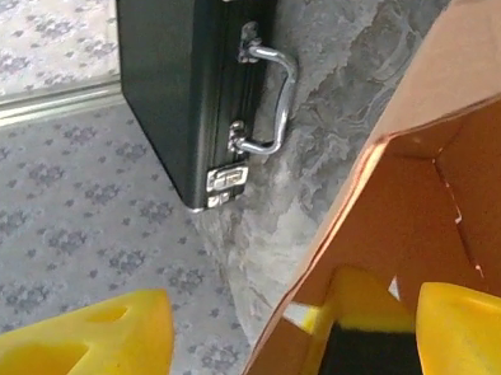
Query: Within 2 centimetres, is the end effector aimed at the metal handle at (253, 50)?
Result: nope
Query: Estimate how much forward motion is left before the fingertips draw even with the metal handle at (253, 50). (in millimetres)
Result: 275 millimetres
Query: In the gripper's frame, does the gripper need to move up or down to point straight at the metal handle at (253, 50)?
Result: down
